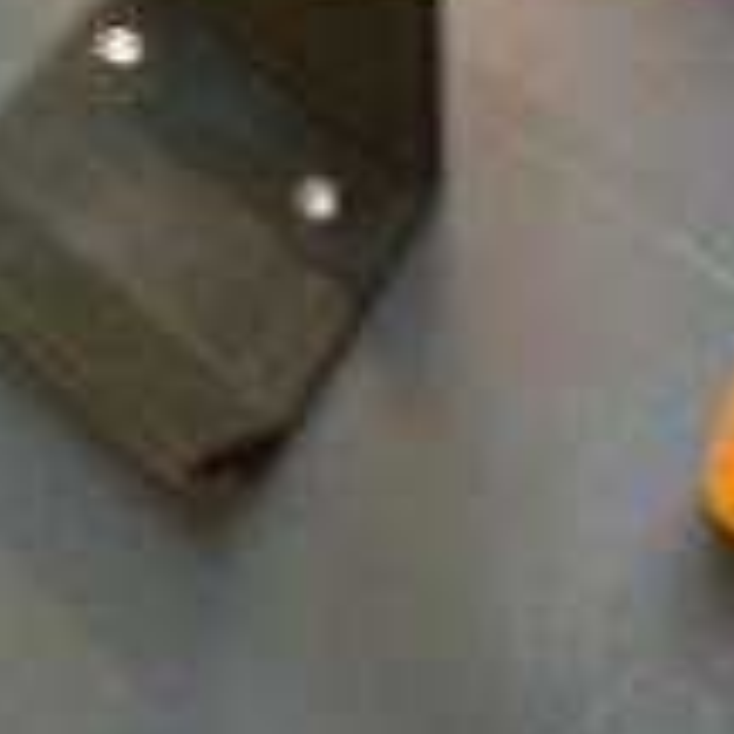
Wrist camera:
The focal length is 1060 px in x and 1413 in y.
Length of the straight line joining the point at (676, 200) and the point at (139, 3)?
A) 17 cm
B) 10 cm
A

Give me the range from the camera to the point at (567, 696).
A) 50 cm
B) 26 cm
B

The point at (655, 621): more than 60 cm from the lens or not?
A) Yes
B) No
B

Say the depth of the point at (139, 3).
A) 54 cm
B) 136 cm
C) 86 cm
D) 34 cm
D

